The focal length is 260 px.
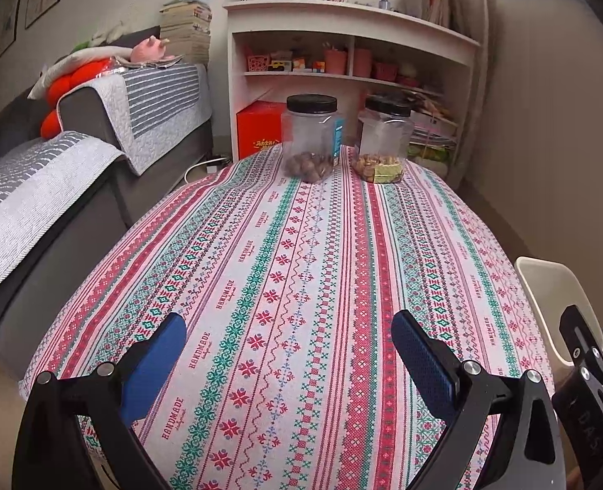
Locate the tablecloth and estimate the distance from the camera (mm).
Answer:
(295,259), 310 mm

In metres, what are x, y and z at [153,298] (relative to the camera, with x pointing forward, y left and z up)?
(0.244, 0.164, -0.060)

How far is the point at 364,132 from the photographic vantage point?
454 mm

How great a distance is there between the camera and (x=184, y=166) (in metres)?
0.951

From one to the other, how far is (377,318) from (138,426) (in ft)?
0.818

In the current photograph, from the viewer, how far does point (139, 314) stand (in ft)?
0.743

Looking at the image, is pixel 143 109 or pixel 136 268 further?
pixel 143 109

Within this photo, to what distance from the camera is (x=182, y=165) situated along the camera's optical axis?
3.065 feet

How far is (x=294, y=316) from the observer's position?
247 millimetres

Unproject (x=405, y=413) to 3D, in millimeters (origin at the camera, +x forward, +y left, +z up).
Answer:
(168, -90, -142)

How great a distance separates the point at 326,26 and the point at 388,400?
101.4 centimetres

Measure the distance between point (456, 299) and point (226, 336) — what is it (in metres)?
0.264

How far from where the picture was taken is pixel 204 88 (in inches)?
37.69

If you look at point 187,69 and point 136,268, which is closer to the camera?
point 136,268

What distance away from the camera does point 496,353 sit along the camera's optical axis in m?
0.203

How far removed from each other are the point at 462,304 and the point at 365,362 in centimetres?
15.0

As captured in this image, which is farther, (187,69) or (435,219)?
(187,69)

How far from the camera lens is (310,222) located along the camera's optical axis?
0.372 m
